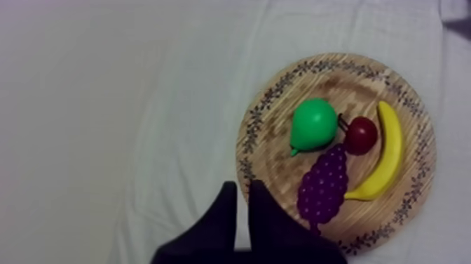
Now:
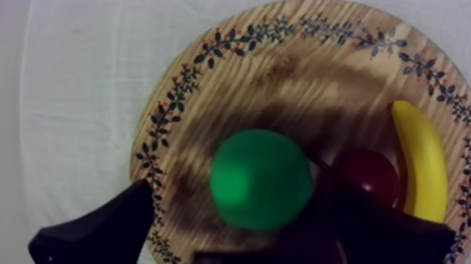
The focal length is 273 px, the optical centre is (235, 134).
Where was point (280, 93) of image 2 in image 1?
[328, 93]
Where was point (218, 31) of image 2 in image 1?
[306, 61]
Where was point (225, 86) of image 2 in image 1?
[304, 85]
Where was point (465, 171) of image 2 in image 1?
[419, 143]
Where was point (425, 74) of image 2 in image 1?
[397, 92]
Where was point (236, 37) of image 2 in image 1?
[314, 65]
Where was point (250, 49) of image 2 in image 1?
[319, 71]
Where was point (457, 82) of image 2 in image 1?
[414, 97]
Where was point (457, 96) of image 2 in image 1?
[413, 103]
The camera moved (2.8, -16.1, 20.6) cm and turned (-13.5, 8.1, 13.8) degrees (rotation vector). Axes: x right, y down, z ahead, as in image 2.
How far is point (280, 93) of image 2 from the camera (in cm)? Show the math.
Same point in image 1: (328, 93)
Lens distortion: too large to triangulate
Estimated depth ≈ 20.2 cm
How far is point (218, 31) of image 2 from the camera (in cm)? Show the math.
Same point in image 1: (306, 61)
Lens distortion: too large to triangulate
Estimated depth ≈ 20.2 cm
